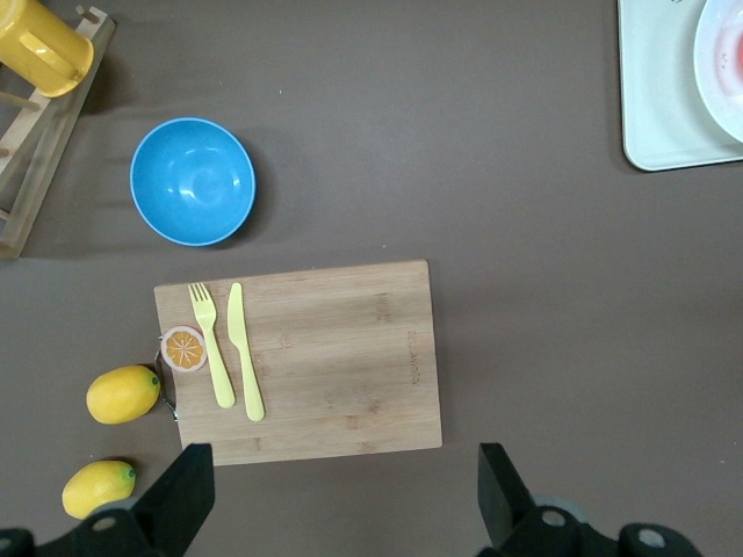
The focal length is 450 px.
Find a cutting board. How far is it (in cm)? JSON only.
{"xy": [344, 347], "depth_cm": 54.6}
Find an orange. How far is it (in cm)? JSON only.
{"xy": [181, 345], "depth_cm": 54.4}
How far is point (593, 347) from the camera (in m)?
0.552
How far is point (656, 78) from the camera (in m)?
0.503
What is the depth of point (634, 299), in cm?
54.2
